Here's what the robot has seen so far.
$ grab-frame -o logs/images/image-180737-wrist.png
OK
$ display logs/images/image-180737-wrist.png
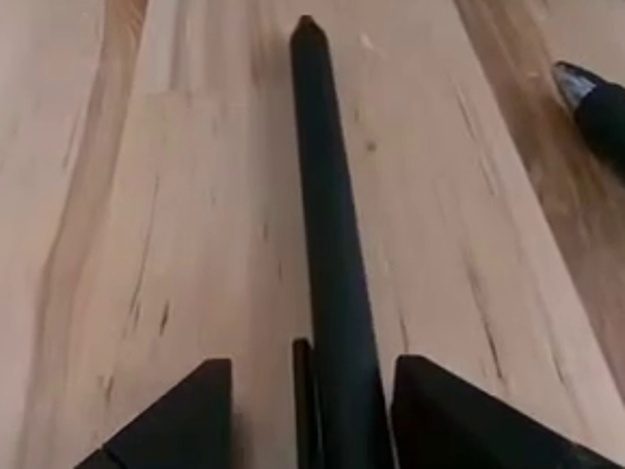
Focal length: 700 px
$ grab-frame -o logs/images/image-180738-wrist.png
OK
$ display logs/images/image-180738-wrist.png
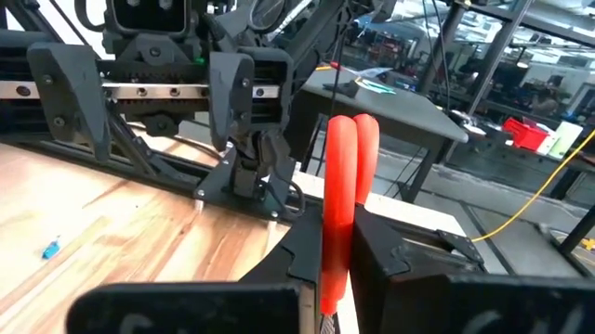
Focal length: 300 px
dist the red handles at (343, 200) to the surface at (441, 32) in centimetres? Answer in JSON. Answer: {"answer_cm": 113.2}
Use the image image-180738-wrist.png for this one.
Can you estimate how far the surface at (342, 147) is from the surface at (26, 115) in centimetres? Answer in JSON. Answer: {"answer_cm": 19.4}
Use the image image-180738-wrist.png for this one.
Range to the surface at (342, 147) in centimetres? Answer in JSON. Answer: {"answer_cm": 8.6}
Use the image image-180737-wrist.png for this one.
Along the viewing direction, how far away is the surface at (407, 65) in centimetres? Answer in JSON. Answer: {"answer_cm": 17.9}
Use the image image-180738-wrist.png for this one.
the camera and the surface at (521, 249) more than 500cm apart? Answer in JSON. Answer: {"answer": false}
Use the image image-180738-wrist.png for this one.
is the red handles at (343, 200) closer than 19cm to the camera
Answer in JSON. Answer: {"answer": true}
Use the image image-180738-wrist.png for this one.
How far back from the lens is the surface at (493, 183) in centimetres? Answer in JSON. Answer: {"answer_cm": 336.9}
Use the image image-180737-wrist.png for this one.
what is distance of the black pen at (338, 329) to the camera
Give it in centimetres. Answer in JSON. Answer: {"answer_cm": 11.3}
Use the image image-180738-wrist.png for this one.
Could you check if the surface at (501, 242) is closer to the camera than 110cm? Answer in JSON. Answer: {"answer": false}
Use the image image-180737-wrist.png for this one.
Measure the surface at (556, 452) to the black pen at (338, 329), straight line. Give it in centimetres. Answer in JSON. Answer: {"answer_cm": 4.6}
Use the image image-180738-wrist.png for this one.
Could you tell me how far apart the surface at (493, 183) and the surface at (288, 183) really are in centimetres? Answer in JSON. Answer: {"answer_cm": 362.5}
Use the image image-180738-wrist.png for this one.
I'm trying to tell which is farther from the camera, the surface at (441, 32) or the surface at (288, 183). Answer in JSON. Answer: {"answer": "surface at (441, 32)"}
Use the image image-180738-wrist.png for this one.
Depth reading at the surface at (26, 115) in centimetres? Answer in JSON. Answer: {"answer_cm": 17.2}
